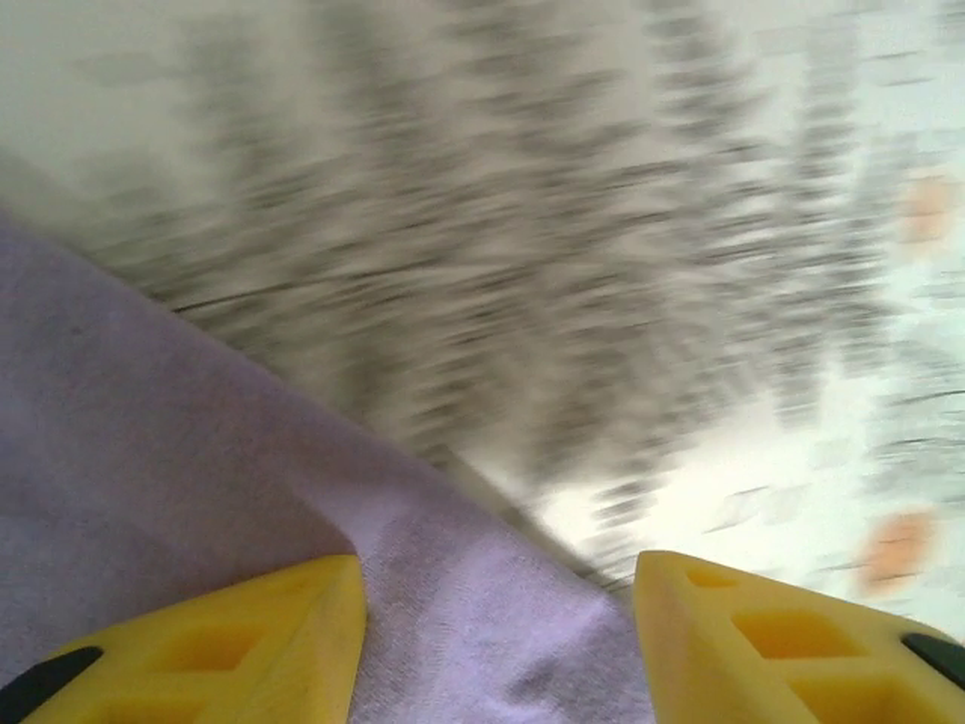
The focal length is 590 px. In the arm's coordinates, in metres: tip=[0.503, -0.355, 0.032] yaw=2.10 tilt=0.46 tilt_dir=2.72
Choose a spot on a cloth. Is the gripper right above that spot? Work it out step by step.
Cloth: at (169, 475)
Going straight down, the gripper lands at: (490, 566)
Error right in the image ≈ -0.046 m
Error up in the image ≈ 0.022 m
Image right, in the arm's axes = (cos(yaw), sin(yaw)) = (cos(2.10), sin(2.10)) = (-0.505, 0.863)
Image up, in the arm's axes = (-sin(yaw), cos(yaw)) = (-0.863, -0.505)
Move = error right × image right + error up × image up = -0.046 × (-0.505, 0.863) + 0.022 × (-0.863, -0.505) = (0.004, -0.051) m
Goal = tip + move = (0.503, -0.355) + (0.004, -0.051) = (0.507, -0.406) m
Distance to move = √(0.004² + (-0.051)²) = 0.051 m
Lined up (within 0.02 m)? 0.051 ≥ 0.02, so no
